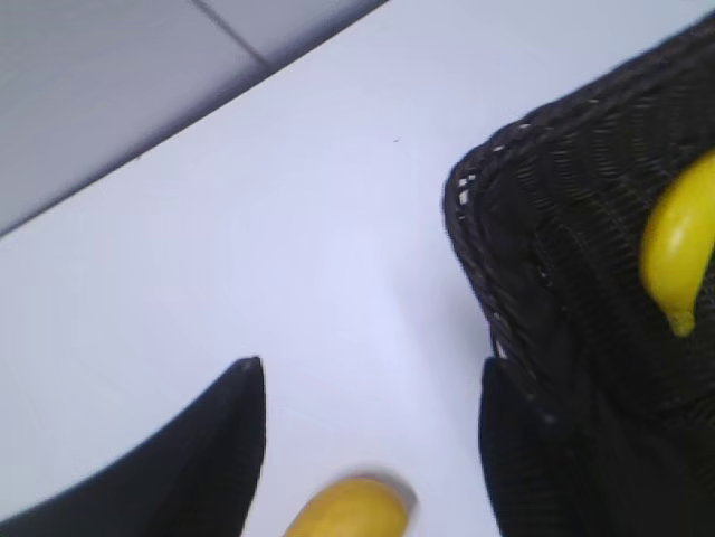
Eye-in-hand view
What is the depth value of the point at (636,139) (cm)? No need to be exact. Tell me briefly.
The camera sees the point at (636,139) at a depth of 32 cm.

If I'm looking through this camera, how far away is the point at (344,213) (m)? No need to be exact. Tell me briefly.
The point at (344,213) has a depth from the camera of 0.37 m.

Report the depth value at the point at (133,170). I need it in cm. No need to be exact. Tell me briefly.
The point at (133,170) sits 41 cm from the camera.

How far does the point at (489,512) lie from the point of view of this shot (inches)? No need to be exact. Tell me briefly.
The estimated depth of the point at (489,512) from the camera is 13 in.

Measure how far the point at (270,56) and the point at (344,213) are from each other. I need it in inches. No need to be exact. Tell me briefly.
Between the point at (270,56) and the point at (344,213), the distance is 5 in.

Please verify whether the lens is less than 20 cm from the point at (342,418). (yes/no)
No

